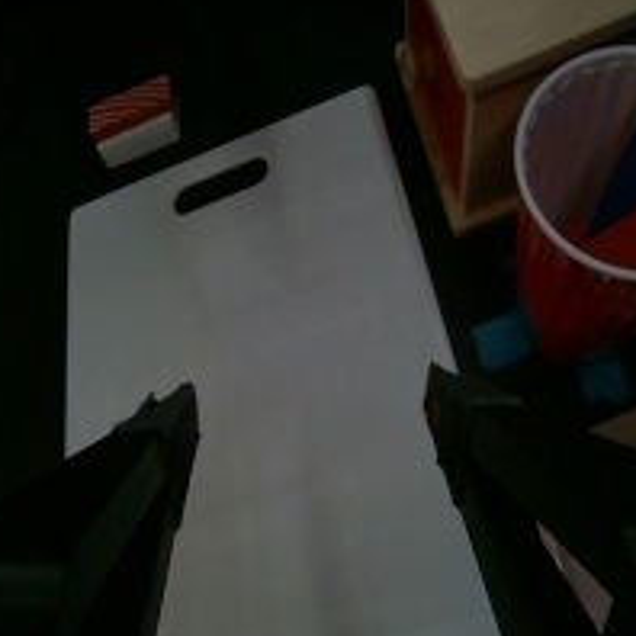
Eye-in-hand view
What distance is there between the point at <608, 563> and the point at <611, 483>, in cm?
That's roughly 1.1 cm.
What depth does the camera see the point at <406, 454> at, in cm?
Approximately 31.9 cm.
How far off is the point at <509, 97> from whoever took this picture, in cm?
It's 29.8 cm away.
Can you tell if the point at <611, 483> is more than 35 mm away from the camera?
yep
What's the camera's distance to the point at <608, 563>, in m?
I'd say 0.078 m.
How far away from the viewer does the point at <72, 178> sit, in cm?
Somewhere near 48.1 cm.
